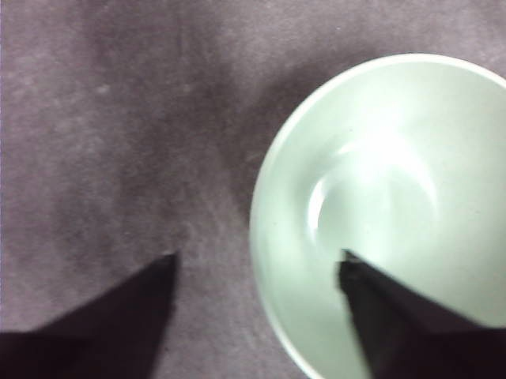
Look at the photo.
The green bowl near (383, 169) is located 4 inches from the end effector's fingertips.
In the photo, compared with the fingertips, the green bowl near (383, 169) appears higher.
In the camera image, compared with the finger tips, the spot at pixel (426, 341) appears lower.
